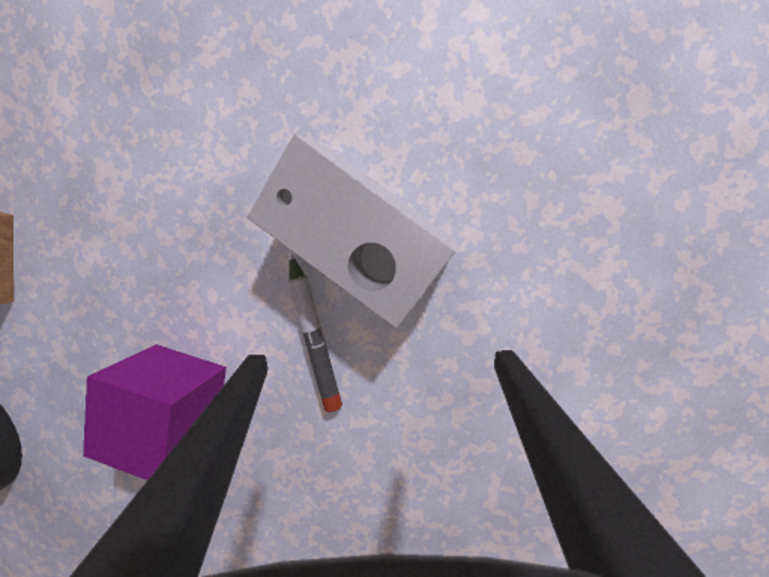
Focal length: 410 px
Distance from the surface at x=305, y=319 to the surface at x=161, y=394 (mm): 80 mm
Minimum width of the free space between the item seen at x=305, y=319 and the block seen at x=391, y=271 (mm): 14 mm
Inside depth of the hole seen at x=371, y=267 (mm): 23 mm
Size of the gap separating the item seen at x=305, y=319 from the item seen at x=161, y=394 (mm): 57 mm
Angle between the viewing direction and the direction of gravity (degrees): 17 deg
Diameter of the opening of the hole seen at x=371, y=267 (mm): 21 mm
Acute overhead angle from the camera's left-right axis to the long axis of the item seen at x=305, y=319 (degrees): 76 deg
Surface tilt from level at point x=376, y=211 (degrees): 0 deg
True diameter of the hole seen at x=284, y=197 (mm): 7 mm
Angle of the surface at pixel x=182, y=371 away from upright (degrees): 0 deg
